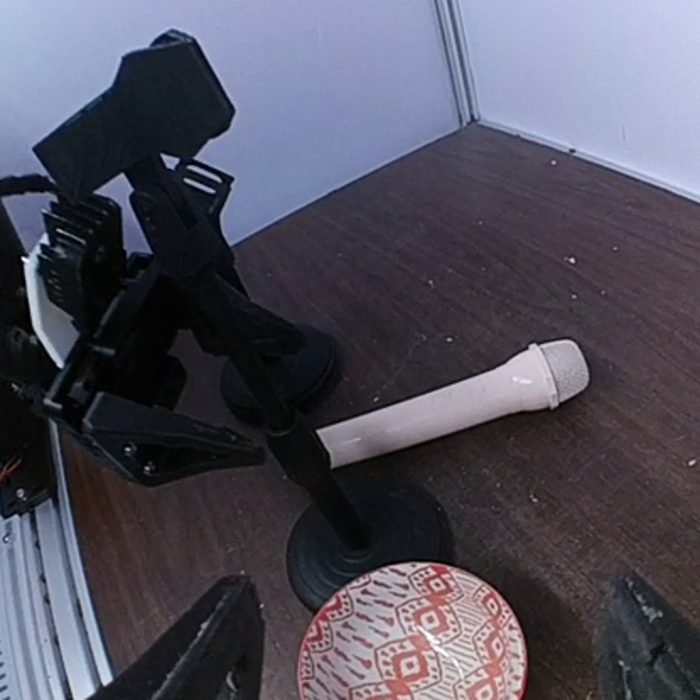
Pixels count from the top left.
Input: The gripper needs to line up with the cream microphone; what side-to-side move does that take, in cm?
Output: About 8.7cm to the right.
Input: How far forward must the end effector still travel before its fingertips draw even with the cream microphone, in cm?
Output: Estimated 27.4cm.
